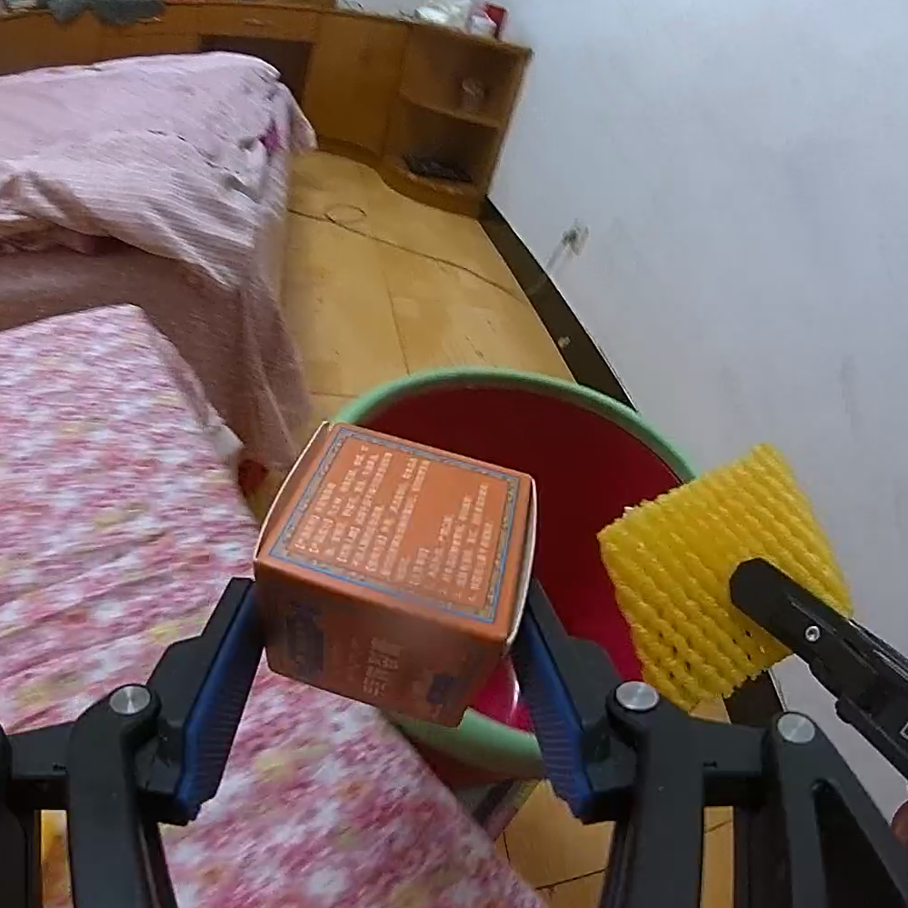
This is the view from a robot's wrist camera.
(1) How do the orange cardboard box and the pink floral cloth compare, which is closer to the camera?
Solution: orange cardboard box
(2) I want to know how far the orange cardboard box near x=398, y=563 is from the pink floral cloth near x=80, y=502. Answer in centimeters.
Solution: 20.2
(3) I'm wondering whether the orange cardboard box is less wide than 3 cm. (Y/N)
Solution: N.
